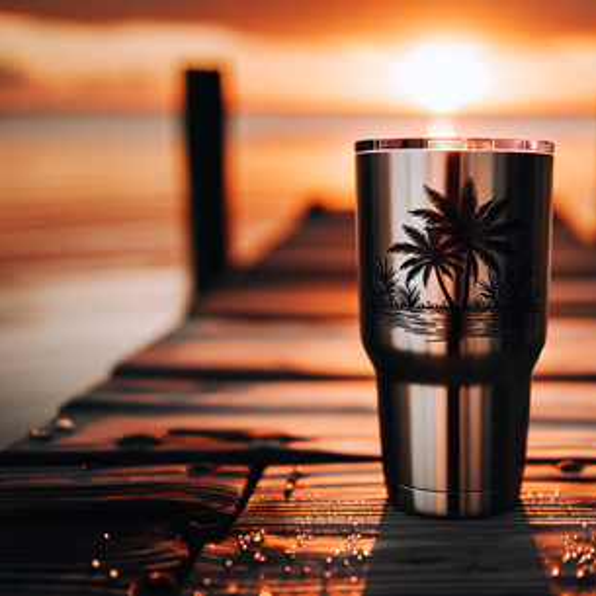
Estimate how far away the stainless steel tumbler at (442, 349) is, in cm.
58.3
